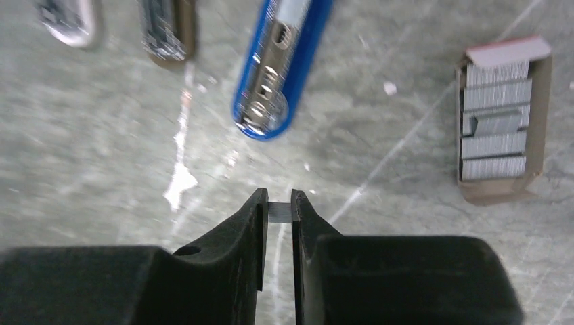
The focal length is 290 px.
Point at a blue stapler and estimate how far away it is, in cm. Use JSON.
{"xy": [292, 20], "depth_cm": 13.5}
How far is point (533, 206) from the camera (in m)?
0.18
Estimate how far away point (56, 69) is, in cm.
18.4
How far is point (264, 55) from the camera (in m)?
0.14
